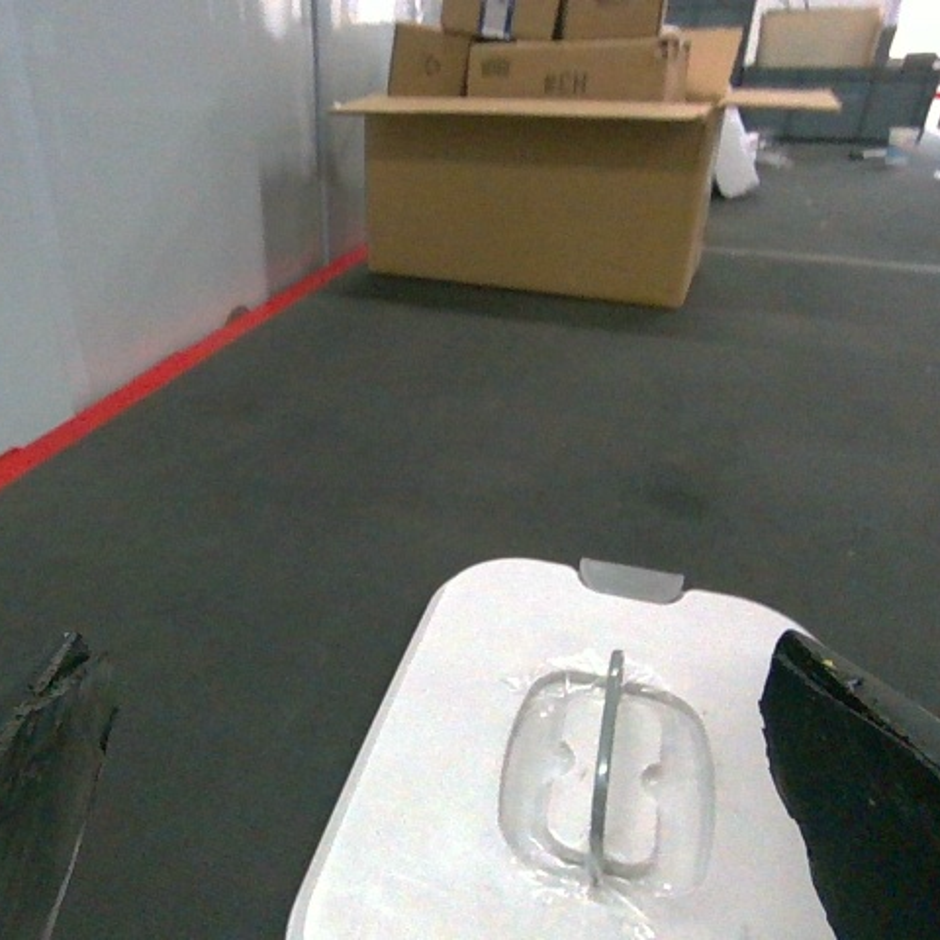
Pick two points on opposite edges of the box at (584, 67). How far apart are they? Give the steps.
Real span ≈ 27.3 cm
Edge pixels: (470, 67), (686, 67)
Span in pixels = 686 - 470 = 216 px
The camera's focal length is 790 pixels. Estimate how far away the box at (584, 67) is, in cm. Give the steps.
Distance from the camera = focal length * real span / span in pixels = 790 * 27.3 / 216 = 99.8 cm
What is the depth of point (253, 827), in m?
0.379
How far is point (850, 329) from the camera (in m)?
0.971
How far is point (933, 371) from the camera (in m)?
0.854
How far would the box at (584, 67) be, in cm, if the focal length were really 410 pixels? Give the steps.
Distance from the camera = focal length * real span / span in pixels = 410 * 27.3 / 216 = 51.8 cm
